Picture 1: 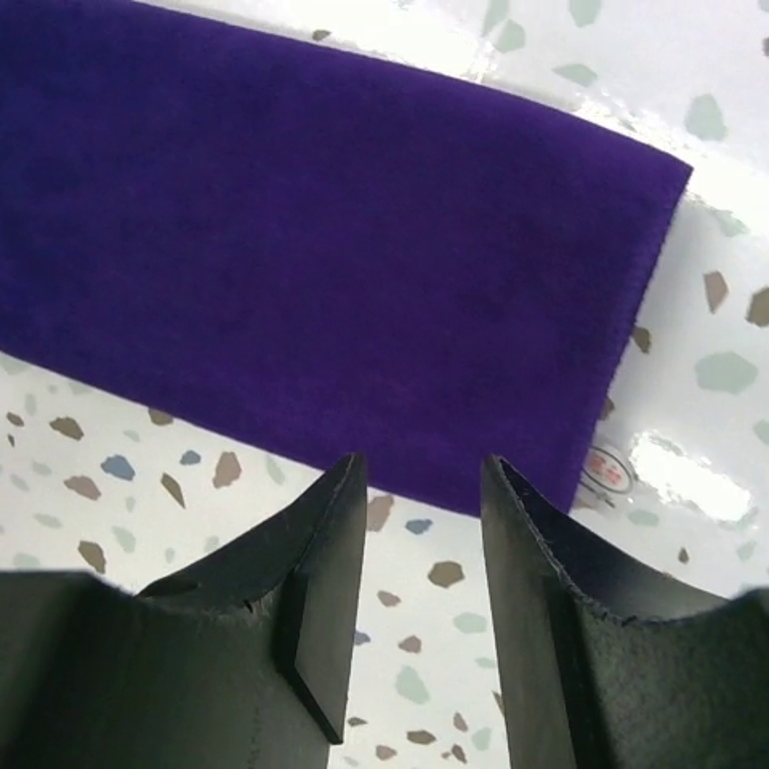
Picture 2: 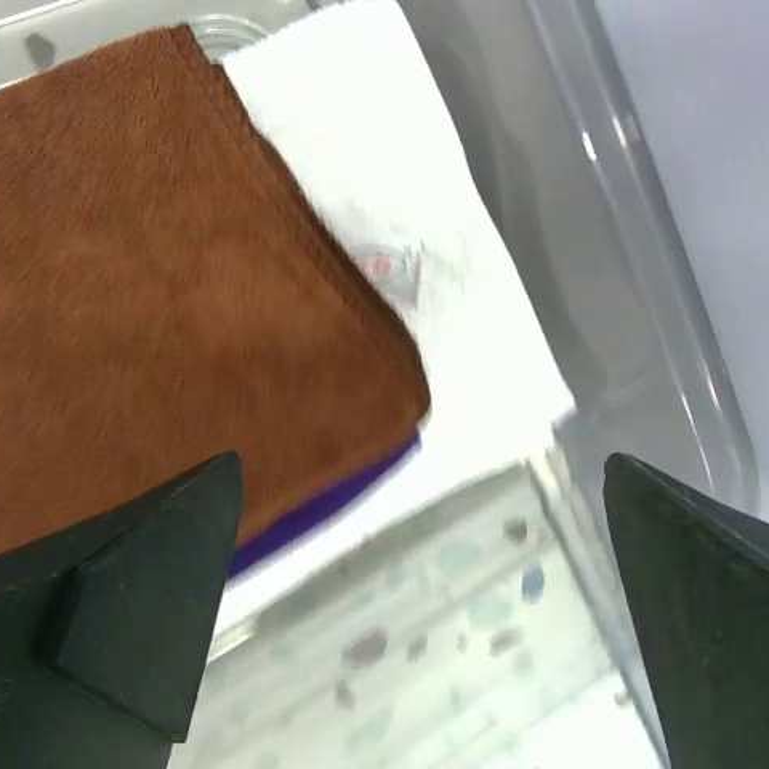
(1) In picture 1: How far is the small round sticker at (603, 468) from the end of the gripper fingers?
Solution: approx 11 centimeters
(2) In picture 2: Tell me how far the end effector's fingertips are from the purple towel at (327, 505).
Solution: Looks like 8 centimeters.
